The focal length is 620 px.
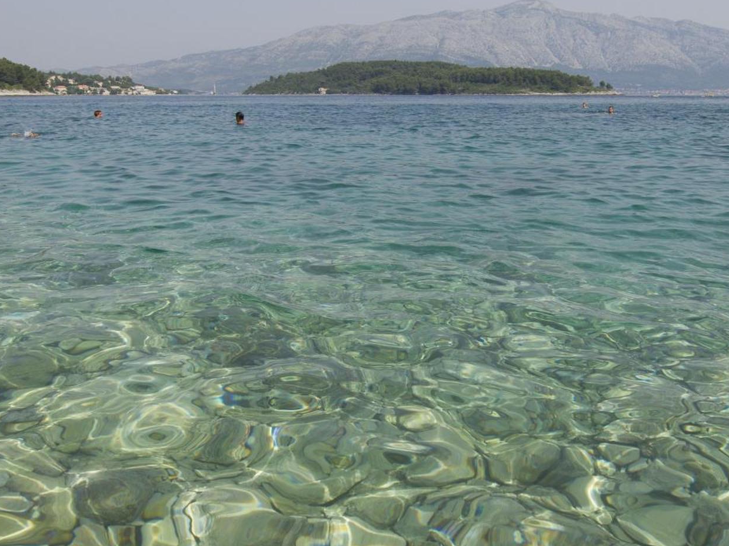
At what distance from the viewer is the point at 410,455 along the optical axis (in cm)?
403

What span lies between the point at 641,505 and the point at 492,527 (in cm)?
91

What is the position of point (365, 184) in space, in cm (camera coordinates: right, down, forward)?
(4, -237, 1643)

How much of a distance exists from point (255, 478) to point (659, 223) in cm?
987

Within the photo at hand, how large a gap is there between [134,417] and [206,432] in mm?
612

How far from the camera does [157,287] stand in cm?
757

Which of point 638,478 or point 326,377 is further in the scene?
point 326,377

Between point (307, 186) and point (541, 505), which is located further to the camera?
point (307, 186)

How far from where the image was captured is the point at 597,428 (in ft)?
14.0

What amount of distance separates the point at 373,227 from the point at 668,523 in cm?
809

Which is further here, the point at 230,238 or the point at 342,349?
the point at 230,238

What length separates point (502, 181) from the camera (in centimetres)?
1673

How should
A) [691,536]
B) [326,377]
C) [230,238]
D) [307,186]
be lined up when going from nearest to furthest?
[691,536] → [326,377] → [230,238] → [307,186]

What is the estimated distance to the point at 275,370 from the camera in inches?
208

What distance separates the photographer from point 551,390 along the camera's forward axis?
4.84 m

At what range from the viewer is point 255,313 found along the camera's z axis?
6.63 meters

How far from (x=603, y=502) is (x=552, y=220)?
336 inches

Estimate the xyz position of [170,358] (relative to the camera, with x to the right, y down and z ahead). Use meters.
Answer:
(-1.70, 0.76, 5.60)

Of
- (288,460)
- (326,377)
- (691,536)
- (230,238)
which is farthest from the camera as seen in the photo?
(230,238)

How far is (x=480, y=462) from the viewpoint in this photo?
3.94m

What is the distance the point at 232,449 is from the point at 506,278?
15.3ft

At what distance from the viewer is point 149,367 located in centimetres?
543

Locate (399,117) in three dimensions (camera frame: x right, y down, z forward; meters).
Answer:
(3.23, -13.92, 54.89)
